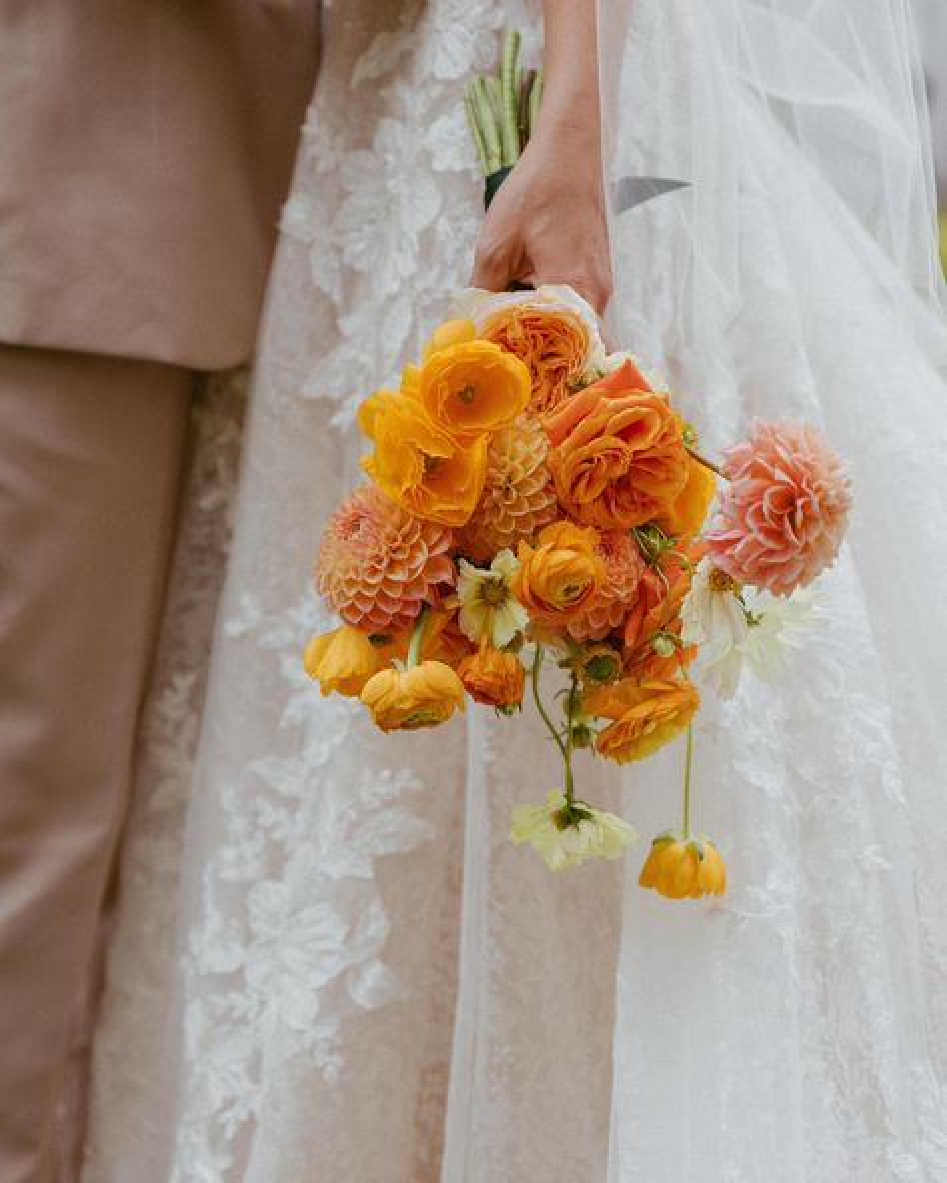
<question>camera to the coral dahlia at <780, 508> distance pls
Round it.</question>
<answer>1.2 m.</answer>
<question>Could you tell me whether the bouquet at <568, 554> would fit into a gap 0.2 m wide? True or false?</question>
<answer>False.</answer>
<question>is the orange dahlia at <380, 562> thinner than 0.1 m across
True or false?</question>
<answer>True.</answer>
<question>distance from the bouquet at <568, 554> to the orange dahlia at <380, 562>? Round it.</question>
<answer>0.1 m.</answer>
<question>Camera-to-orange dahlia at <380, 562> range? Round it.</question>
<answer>1.3 m.</answer>
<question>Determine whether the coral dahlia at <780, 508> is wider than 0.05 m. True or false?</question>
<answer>True.</answer>
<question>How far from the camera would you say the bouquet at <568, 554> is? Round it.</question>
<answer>1.2 m.</answer>
